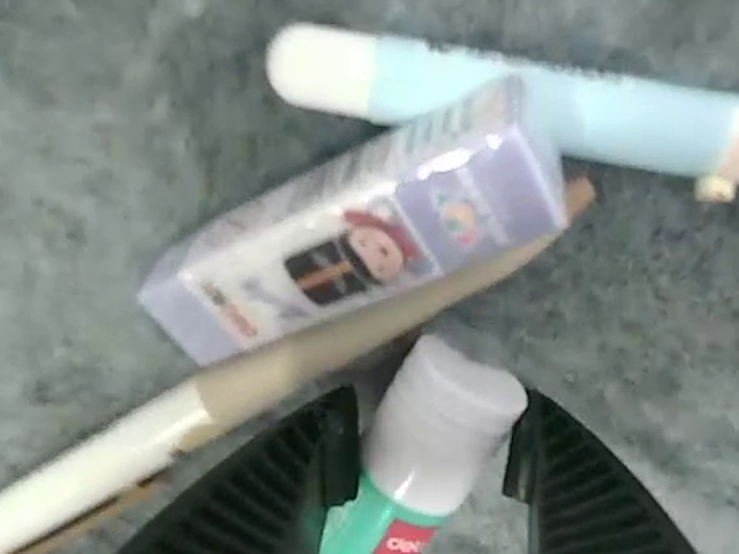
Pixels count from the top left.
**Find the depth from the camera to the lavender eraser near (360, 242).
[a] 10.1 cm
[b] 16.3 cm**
a

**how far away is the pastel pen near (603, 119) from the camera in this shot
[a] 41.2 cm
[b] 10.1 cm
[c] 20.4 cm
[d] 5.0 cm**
b

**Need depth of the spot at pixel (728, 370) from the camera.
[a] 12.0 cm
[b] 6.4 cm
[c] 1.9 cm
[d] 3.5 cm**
a

